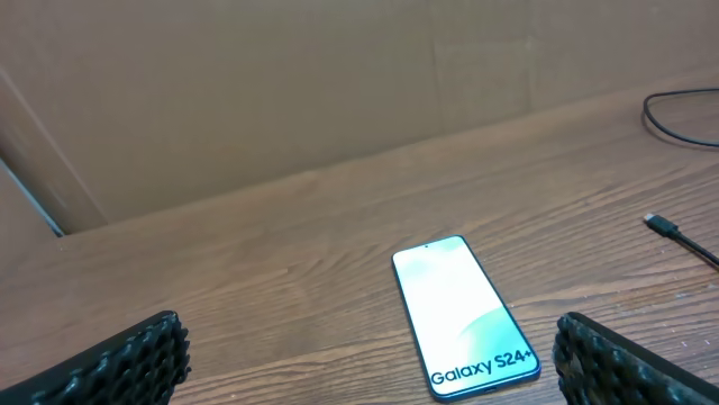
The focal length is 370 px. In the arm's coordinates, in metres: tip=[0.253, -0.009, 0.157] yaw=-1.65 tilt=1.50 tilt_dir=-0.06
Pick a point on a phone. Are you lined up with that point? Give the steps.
Phone: at (478, 354)
Where the gripper would land if it went straight down: below the picture
Offset right in the picture ≈ 0.048 m
Offset up in the picture ≈ 0.102 m
Picture right, in the arm's axes = (cos(yaw), sin(yaw)) = (cos(-1.65), sin(-1.65)) = (-0.079, -0.997)
Picture up, in the arm's axes = (-sin(yaw), cos(yaw)) = (0.997, -0.079)
Move = offset right × picture right + offset up × picture up = 0.048 × (-0.079, -0.997) + 0.102 × (0.997, -0.079) = (0.098, -0.056) m
Goal = tip + move = (0.253, -0.009) + (0.098, -0.056) = (0.351, -0.065) m
Length of the move = √(0.098² + (-0.056)²) = 0.113 m
Lined up (within 0.02 m)? 0.113 ≥ 0.02, so no
